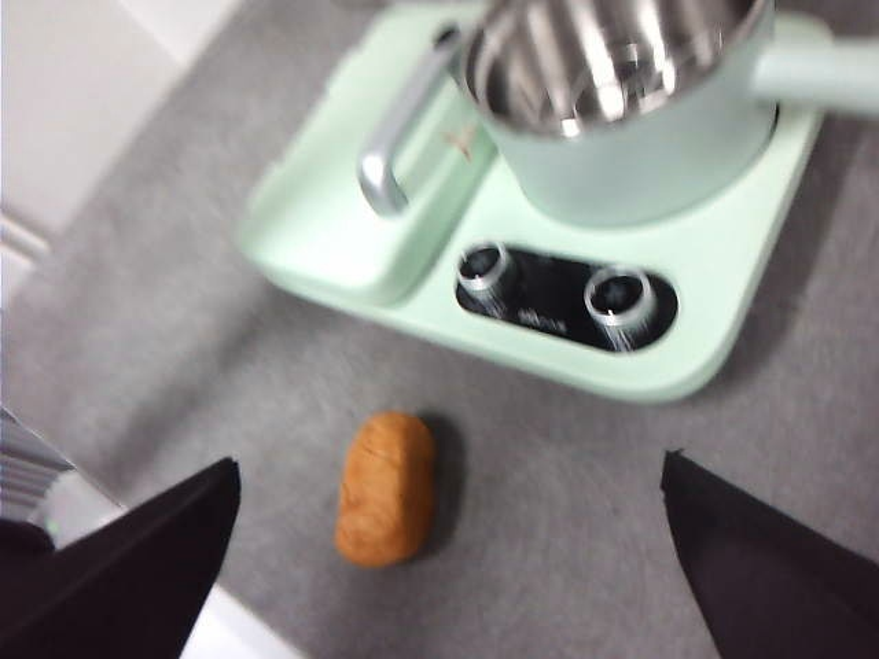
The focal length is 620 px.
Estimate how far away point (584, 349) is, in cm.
32.3
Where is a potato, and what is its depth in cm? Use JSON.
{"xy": [386, 493], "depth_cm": 35.0}
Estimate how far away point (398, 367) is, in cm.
44.5
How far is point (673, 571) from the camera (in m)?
0.305
